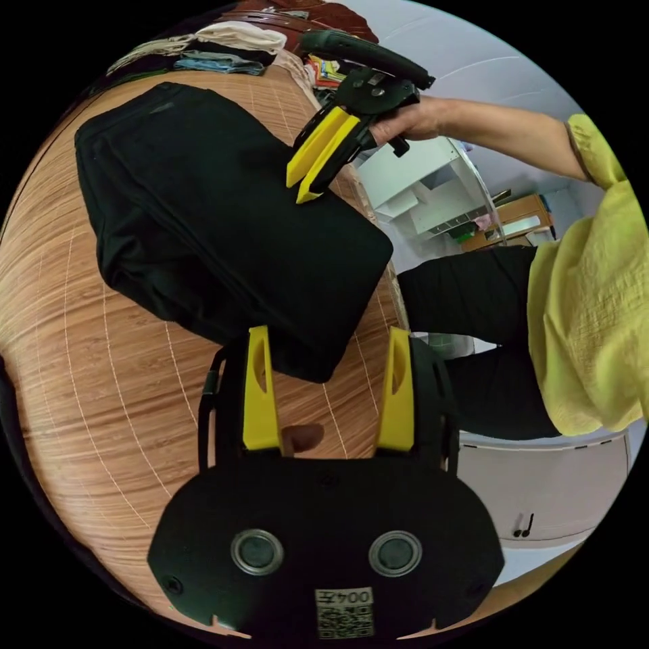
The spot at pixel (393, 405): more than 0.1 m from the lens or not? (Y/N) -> N.
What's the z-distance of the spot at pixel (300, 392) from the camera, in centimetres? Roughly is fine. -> About 20 cm.
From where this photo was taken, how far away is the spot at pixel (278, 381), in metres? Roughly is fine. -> About 0.18 m.
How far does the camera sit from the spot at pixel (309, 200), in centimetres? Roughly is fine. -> About 21 cm.
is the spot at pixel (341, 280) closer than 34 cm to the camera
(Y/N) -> Y.
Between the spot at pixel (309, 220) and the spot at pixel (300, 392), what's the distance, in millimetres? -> About 200 mm.
